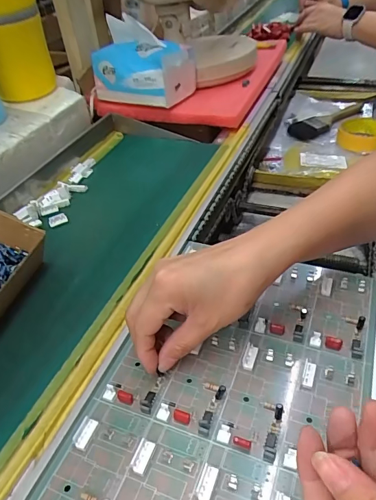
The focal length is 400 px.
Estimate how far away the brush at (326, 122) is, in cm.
79.4
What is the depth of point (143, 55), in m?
0.572
